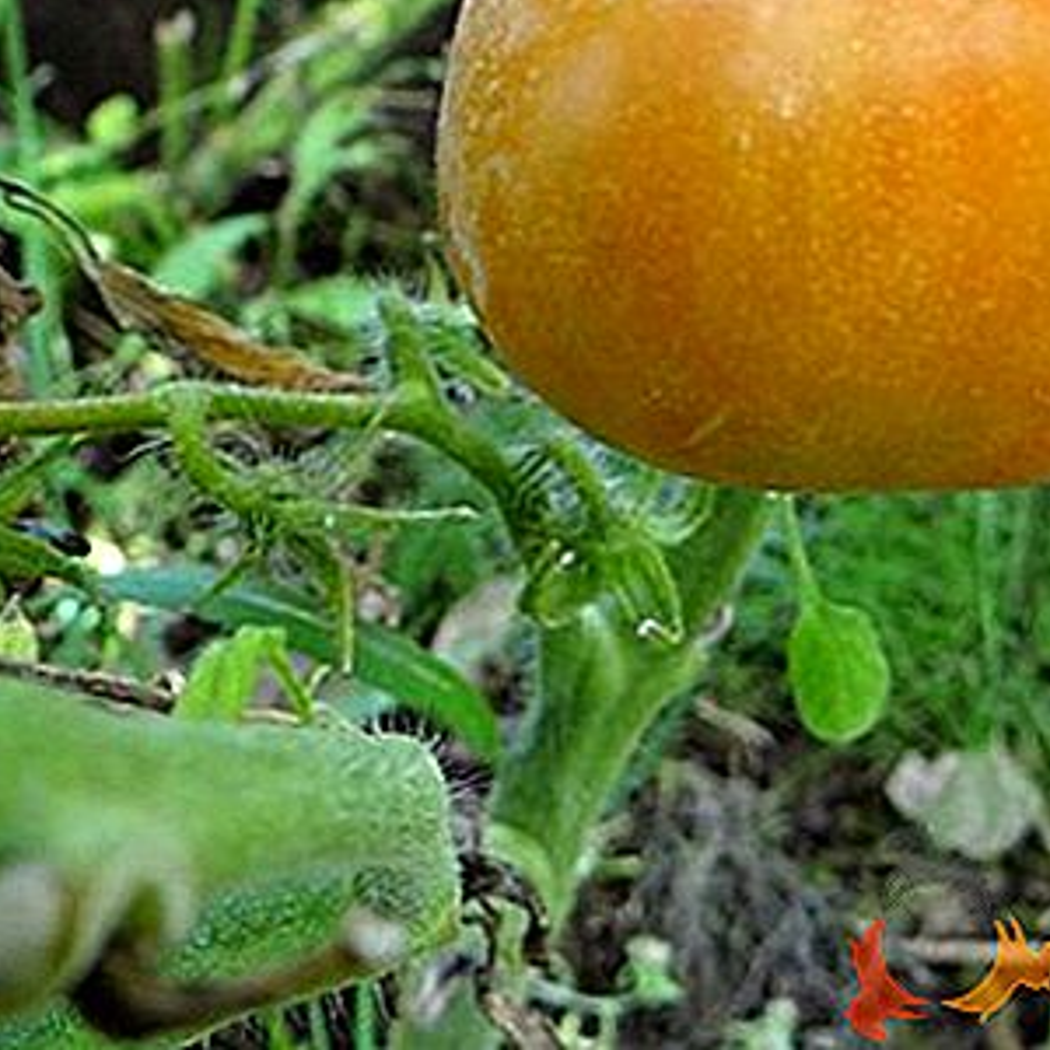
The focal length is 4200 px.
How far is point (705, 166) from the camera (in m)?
0.295
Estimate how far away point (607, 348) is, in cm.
30.4
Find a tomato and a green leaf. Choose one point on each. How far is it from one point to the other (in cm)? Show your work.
Tomato: pixel (922, 113), depth ≈ 29.3 cm
Green leaf: pixel (320, 642), depth ≈ 40.8 cm
Gap across the image ≈ 7.3 cm
Depth gap = 40.8 - 29.3 = 11.5 cm
Distance = √(gap across the image² + depth gap²) = √(7.3² + 11.5²) = 13.6 cm
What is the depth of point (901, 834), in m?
0.605
